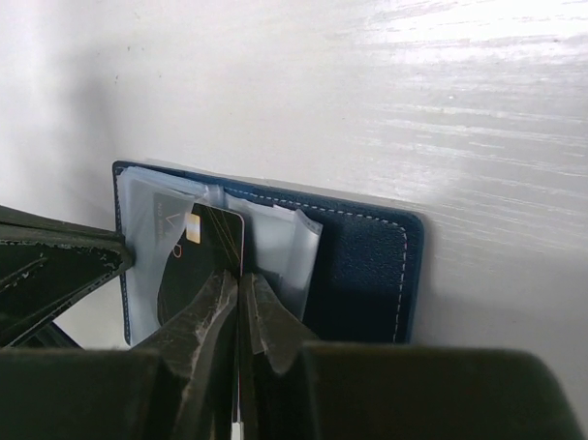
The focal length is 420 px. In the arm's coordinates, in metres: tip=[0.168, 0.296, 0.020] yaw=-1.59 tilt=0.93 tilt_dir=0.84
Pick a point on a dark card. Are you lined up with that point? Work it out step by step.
Dark card: pixel (207, 251)
Where the gripper would land if lowered vertically: (242, 279)
Error right in the picture ≈ -0.019 m
Error up in the picture ≈ 0.005 m
Picture right, in the arm's axes = (cos(yaw), sin(yaw)) = (cos(-1.59), sin(-1.59)) = (-0.019, -1.000)
Picture up, in the arm's axes = (-sin(yaw), cos(yaw)) = (1.000, -0.019)
Move = error right * picture right + error up * picture up = -0.019 * (-0.019, -1.000) + 0.005 * (1.000, -0.019) = (0.005, 0.019) m
New position = tip + move = (0.168, 0.296) + (0.005, 0.019) = (0.173, 0.315) m
Distance to move = sqrt(0.005^2 + 0.019^2) = 0.01965 m
Lined up (within 0.02 m)? 0.01965 < 0.02, so yes
